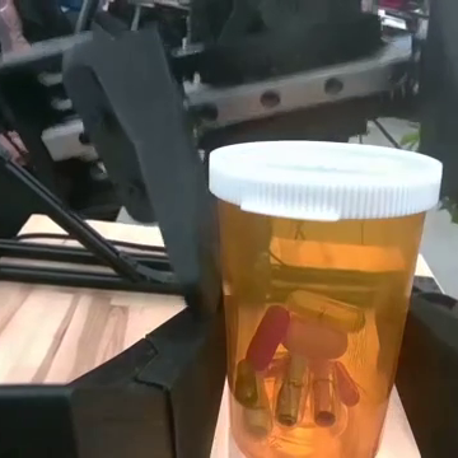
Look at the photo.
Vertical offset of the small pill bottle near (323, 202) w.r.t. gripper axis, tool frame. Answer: Up 3.7 centimetres
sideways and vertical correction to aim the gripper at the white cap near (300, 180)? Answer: Left 0.5 centimetres, up 4.0 centimetres
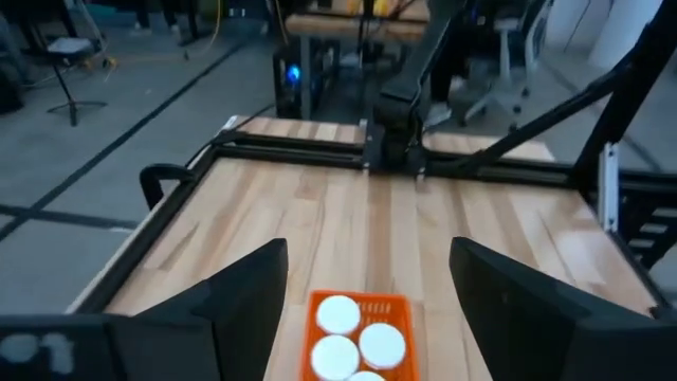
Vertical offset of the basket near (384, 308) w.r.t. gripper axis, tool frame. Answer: Down 20.6 centimetres
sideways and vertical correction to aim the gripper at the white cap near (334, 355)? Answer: Left 1.6 centimetres, down 19.8 centimetres
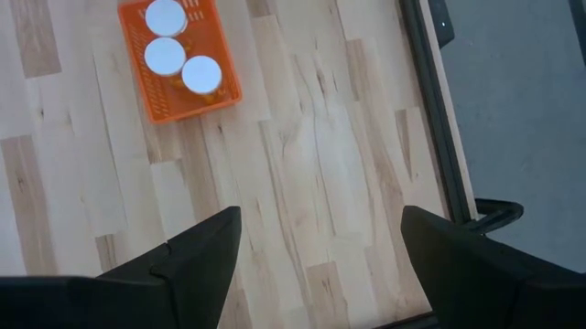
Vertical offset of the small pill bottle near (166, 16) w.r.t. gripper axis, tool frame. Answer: Up 9.8 centimetres
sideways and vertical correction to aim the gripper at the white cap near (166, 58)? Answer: Left 15.8 centimetres, up 5.3 centimetres
